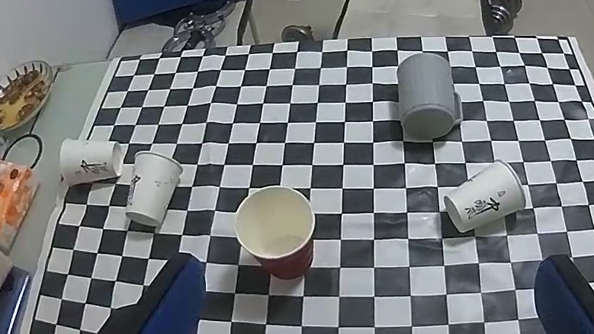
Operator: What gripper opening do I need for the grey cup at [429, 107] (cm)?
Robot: It's about 8 centimeters across.
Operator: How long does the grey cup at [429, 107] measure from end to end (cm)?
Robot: Looks like 14 centimeters.
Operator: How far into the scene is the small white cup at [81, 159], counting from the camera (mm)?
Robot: The depth is 627 millimeters.
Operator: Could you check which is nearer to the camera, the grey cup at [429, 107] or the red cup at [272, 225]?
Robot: The nearer one is the red cup.
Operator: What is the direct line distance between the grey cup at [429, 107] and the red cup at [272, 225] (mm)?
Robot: Estimated: 273 millimeters.
